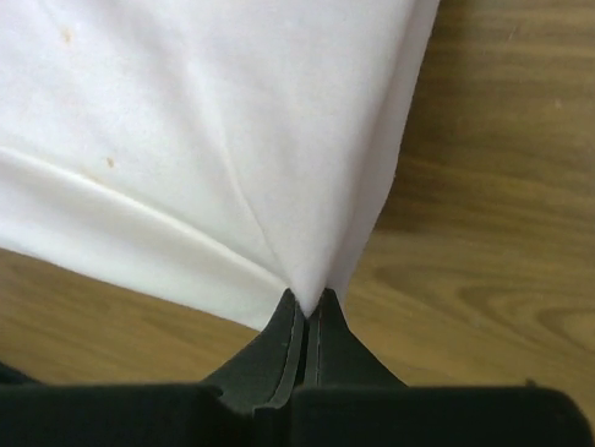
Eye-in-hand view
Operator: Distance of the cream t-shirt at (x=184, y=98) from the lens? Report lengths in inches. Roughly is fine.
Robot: ~7 inches.
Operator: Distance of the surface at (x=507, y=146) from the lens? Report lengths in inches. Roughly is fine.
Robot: ~6 inches.
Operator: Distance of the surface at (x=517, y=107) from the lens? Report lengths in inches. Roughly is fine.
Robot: ~6 inches.
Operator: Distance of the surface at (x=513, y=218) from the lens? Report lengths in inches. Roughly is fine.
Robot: ~6 inches.
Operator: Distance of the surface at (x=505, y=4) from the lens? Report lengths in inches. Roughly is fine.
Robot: ~6 inches.
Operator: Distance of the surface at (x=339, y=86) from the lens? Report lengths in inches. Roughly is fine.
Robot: ~6 inches.
